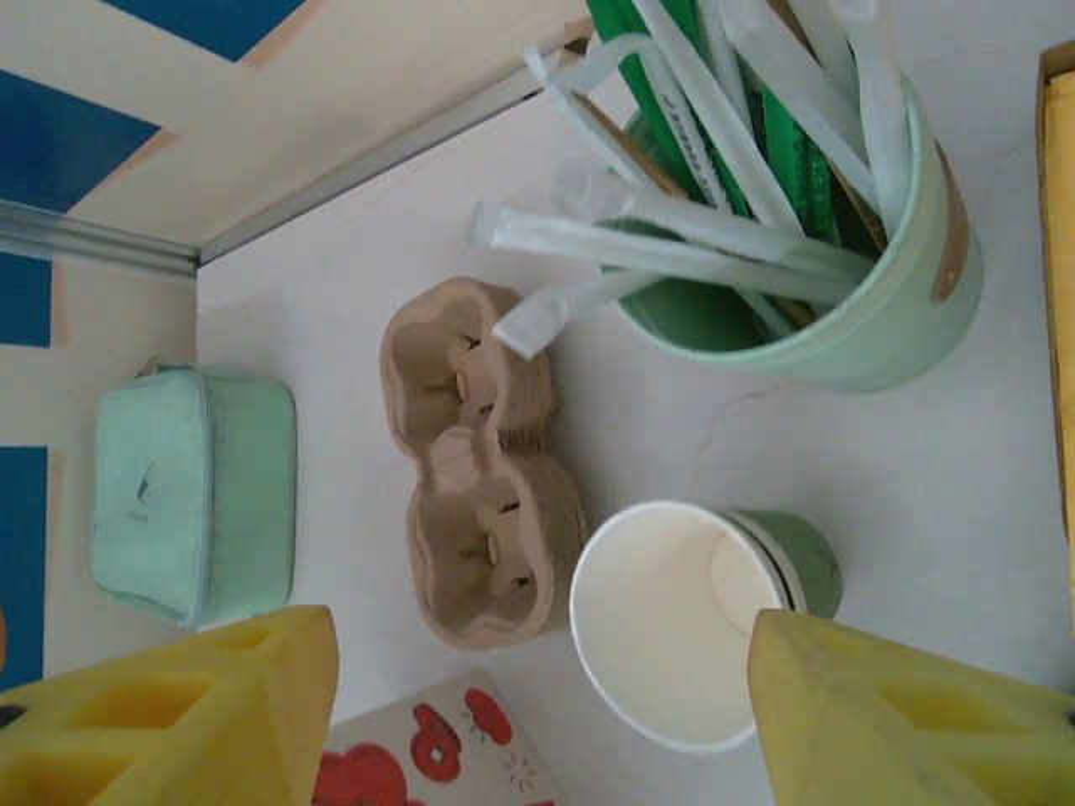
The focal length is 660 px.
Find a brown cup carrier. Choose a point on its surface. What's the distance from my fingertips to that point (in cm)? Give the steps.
Where the fingertips would meet: at (543, 639), depth ≈ 9.4 cm
Brown cup carrier: at (494, 516), depth ≈ 41.6 cm
Forward = object depth − fingertip depth = 41.6 − 9.4 = 32.2 cm
Right of the fingertips ≈ -2.6 cm
Down from the fingertips ≈ 3.8 cm
Total distance = √(forward² + right² + down²) = √(32.2² + (-2.6)² + 3.8²) = 32.5 cm
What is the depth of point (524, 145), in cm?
46.7
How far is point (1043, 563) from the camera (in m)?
0.27
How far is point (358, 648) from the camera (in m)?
0.56
